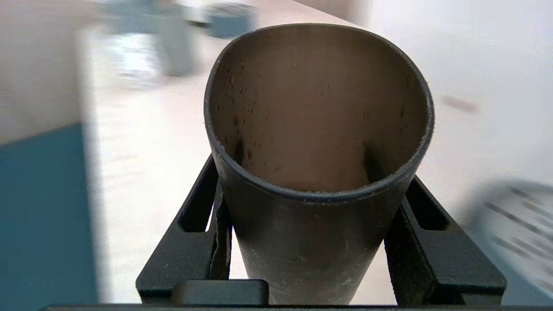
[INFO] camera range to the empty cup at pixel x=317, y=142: 14.8cm
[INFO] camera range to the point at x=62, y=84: 92.9cm
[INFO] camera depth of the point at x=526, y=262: 19.6cm
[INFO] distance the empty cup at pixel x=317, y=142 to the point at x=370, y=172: 3.1cm
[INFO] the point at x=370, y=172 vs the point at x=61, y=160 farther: The point at x=61, y=160
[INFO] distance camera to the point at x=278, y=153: 15.1cm
